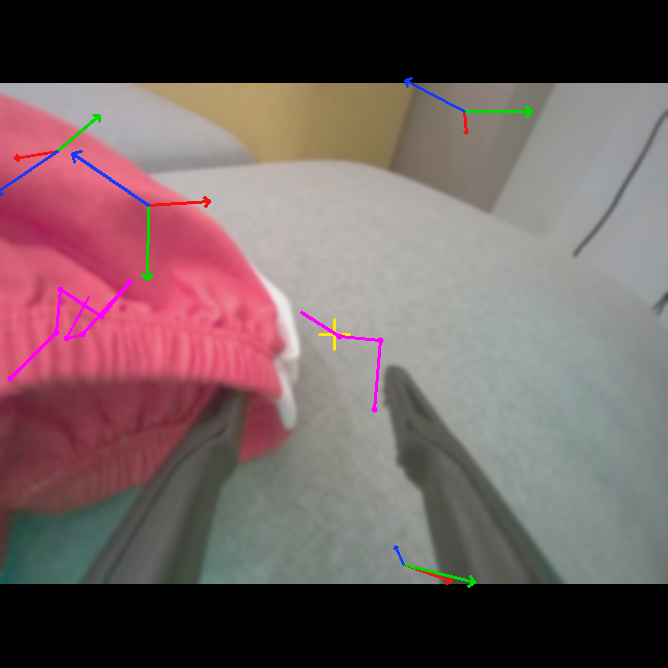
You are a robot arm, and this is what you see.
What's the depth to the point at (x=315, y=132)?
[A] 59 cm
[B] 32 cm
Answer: A
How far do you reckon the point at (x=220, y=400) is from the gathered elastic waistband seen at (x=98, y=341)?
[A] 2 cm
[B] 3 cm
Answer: B
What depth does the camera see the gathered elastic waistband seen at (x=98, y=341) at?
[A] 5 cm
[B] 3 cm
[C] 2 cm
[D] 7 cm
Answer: D
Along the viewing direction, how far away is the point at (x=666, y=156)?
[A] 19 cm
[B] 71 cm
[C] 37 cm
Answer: B
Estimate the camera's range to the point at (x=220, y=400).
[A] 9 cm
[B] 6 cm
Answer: A
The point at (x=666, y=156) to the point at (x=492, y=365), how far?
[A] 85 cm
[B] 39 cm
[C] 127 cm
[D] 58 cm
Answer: A
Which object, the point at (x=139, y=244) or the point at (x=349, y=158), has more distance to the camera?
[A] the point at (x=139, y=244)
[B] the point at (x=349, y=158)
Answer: B
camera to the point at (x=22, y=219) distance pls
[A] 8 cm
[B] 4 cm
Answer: A
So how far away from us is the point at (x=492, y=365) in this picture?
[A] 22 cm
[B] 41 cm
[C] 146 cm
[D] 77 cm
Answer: A
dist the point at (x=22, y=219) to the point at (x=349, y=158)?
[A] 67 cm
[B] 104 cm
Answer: A
